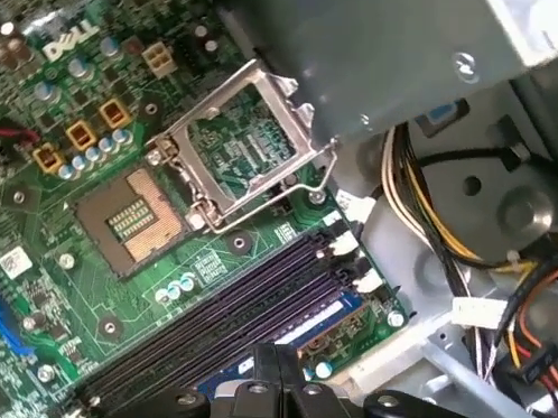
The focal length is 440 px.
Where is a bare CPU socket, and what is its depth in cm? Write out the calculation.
Pixel: (133, 216)
Endpoints: (106, 184), (155, 257)
Span in pixels = √((155 − 106)² + (257 − 184)²) = 88 px
Physical span ≈ 4.0 cm
Depth = focal length × physical span / span in pixels = 440 × 4.0 / 88 = 20.0 cm
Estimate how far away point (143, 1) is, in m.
0.200
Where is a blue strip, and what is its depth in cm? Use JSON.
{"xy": [329, 324], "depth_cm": 18.2}
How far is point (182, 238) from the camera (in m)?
0.207
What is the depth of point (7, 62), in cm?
20.0
